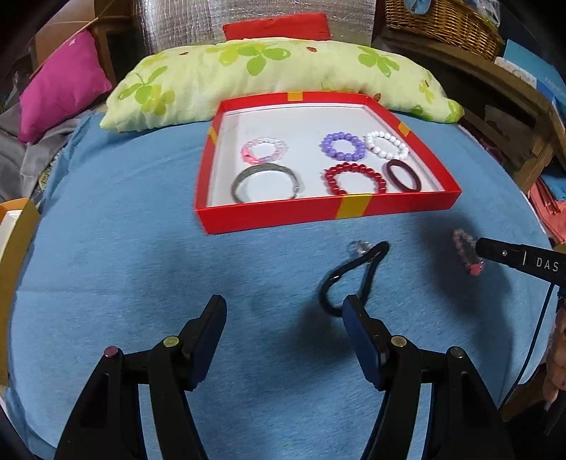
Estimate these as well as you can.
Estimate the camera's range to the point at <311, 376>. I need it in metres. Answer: 0.118 metres
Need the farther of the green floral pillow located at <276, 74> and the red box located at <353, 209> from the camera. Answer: The green floral pillow
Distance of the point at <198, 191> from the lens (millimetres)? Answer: 170 millimetres
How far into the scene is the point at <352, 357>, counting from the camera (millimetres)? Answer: 123 millimetres
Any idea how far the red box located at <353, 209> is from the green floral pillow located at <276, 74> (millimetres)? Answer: 279 millimetres
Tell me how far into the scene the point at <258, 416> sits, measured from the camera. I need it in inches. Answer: 4.1 inches
